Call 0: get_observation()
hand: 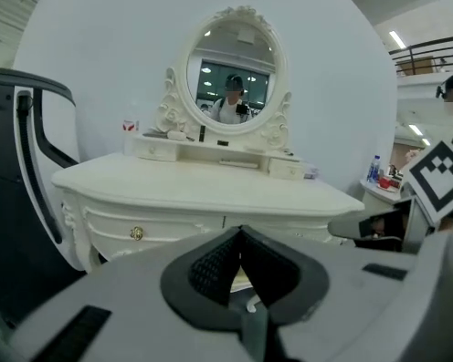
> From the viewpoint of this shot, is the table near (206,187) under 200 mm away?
No.
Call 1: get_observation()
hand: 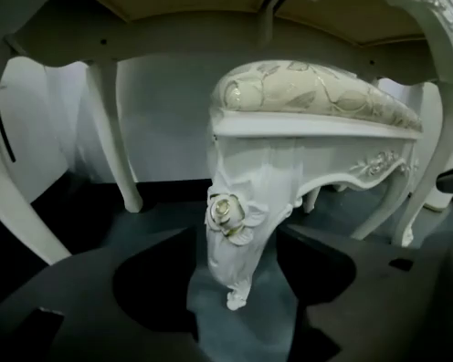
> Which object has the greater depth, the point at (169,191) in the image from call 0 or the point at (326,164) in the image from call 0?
point at (326,164) in the image from call 0
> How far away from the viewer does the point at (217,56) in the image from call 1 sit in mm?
300
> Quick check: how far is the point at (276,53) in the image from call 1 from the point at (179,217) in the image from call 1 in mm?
632
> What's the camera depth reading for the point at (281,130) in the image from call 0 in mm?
625
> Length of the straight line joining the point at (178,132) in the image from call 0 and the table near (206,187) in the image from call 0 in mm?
275
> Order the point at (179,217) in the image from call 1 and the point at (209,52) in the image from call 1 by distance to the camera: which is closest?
point at (209,52) in the image from call 1
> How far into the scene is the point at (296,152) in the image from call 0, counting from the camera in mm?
692
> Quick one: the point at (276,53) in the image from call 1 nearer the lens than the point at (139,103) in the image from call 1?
Yes.
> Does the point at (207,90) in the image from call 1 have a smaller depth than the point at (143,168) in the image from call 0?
Yes.
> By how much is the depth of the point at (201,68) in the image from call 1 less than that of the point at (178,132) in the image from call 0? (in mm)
180
